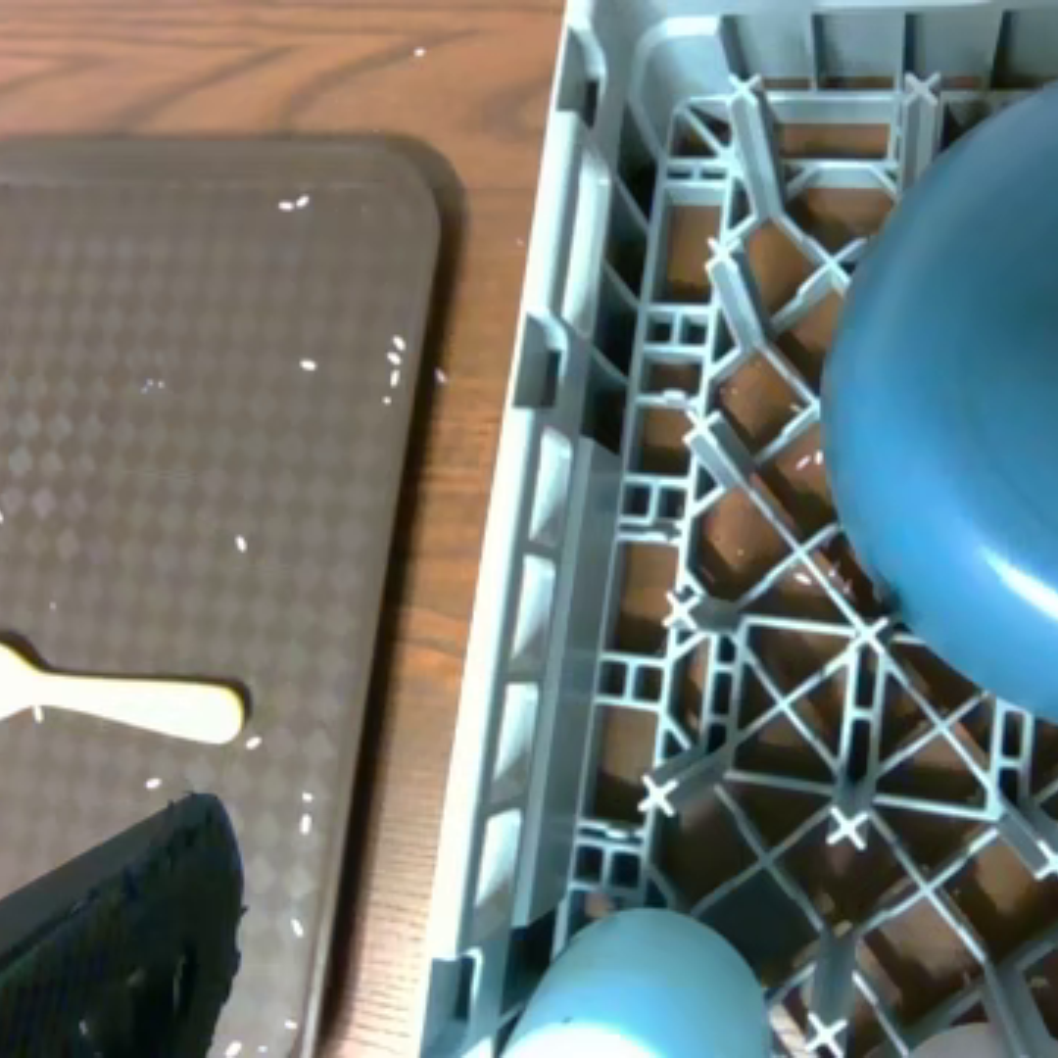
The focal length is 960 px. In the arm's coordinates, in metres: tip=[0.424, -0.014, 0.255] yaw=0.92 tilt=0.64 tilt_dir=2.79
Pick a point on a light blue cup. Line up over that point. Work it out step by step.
Light blue cup: pixel (650, 994)
Spot straight below the gripper: (814, 746)
Offset right in the image ≈ -0.039 m
Offset up in the image ≈ -0.060 m
Image right, in the arm's axes = (cos(yaw), sin(yaw)) = (cos(0.92), sin(0.92)) = (0.606, 0.796)
Image up, in the arm's axes = (-sin(yaw), cos(yaw)) = (-0.796, 0.606)
Move = offset right × image right + offset up × image up = -0.039 × (0.606, 0.796) + (-0.060) × (-0.796, 0.606) = (0.024, -0.067) m
New position = tip + move = (0.424, -0.014) + (0.024, -0.067) = (0.448, -0.081) m
Distance to move = √(0.024² + (-0.067)²) = 0.071 m
Lined up already (within 0.02 m)? 0.071 ≥ 0.02, so no
